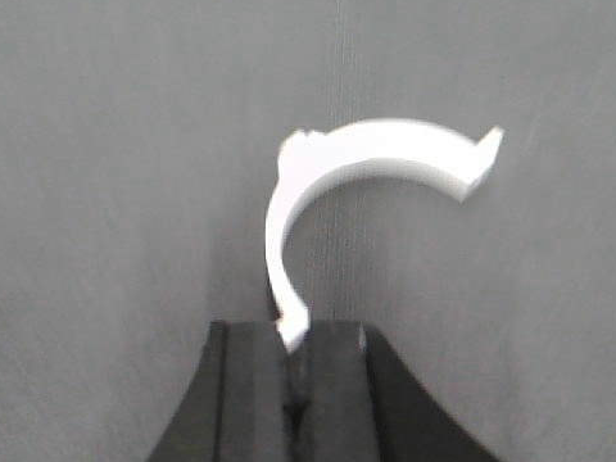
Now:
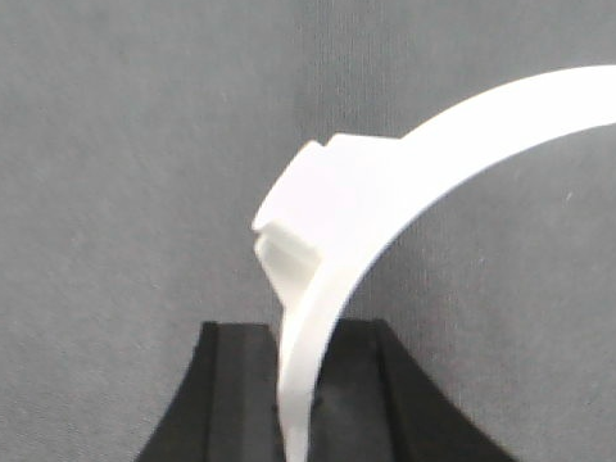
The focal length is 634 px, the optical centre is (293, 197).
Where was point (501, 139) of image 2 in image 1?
moved
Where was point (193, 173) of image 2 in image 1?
[148, 87]
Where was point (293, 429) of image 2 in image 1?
moved
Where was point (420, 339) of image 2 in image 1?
[374, 253]
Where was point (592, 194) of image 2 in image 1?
[554, 122]
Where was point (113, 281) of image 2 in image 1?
[51, 187]
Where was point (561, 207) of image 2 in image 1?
[523, 132]
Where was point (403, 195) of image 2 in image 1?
moved
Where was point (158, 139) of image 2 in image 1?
[115, 54]
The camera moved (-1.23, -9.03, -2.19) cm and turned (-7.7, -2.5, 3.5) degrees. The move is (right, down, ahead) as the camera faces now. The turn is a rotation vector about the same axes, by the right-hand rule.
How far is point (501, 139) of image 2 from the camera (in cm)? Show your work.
Same point in image 1: it moved, so can't triangulate
Depth ≈ 9.5 cm
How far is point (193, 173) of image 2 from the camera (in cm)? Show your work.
Same point in image 1: (148, 87)
Lens distortion: small
Corrected for the turn = (148, 87) rotated by (7.7, 2.5, -3.5) degrees = (163, 7)
Parallax in y = 7 - 173 = -166 px
Pixels from centre = 7 - 197 = -190 px
Depth = (focal length * move down - pixels from centre * move ahead) / parallax = (634 * (-9.03) - (-190) * (-2.19)) / (-166) = (-5725.02 - 416.1) / (-166) = -6141.12 / (-166) = 37.0 cm
